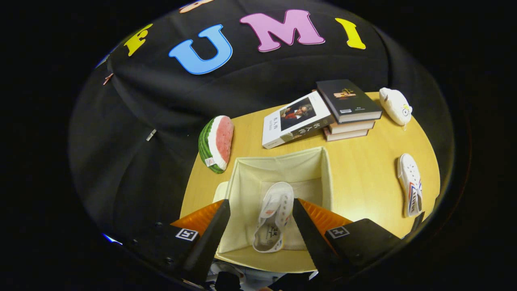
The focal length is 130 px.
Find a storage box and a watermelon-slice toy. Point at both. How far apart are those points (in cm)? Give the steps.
Storage box: pixel (278, 177), depth ≈ 35.6 cm
Watermelon-slice toy: pixel (216, 143), depth ≈ 48.6 cm
Difference in the image plane ≈ 24.8 cm
Depth difference = 48.6 - 35.6 = 13.0 cm
Total distance = sqrt(difference in the image plane^2 + depth difference^2) = sqrt(24.8^2 + 13.0^2) = 28.0 cm
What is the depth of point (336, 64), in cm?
48.8
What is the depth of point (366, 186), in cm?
28.7
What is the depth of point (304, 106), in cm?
43.8
